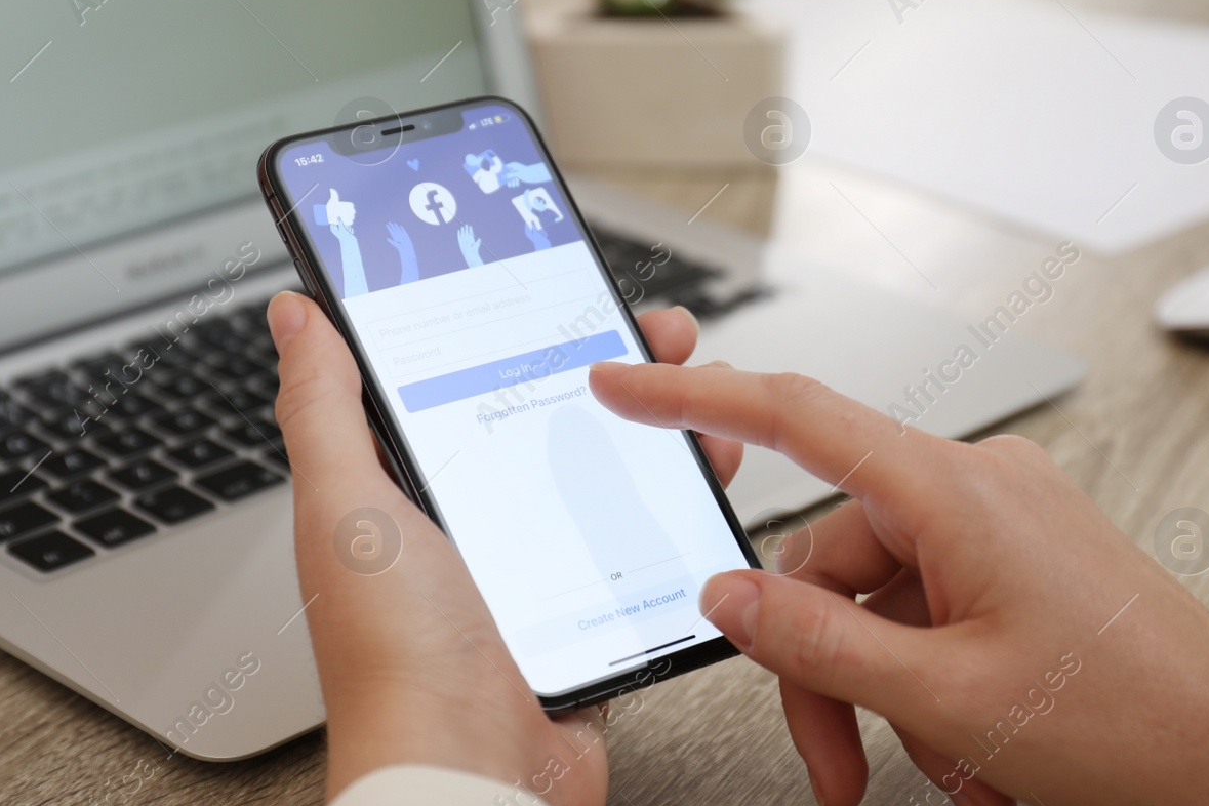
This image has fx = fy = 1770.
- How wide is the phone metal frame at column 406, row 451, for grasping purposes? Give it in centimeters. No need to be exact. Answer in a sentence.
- The phone metal frame at column 406, row 451 measures 6 cm across.
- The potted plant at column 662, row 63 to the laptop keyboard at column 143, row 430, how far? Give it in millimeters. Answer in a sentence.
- The real-world distance between the potted plant at column 662, row 63 and the laptop keyboard at column 143, row 430 is approximately 283 mm.
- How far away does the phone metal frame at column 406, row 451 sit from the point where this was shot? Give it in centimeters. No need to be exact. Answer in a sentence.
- The camera is separated from the phone metal frame at column 406, row 451 by 38 cm.
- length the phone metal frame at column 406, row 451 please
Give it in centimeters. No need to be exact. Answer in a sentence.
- The span of the phone metal frame at column 406, row 451 along its longest direction is 14 cm.
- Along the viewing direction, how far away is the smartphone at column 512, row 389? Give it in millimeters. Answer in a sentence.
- The smartphone at column 512, row 389 has a depth from the camera of 395 mm.
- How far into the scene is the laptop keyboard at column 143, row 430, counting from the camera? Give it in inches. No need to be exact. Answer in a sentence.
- In camera coordinates, the laptop keyboard at column 143, row 430 has a depth of 18 in.
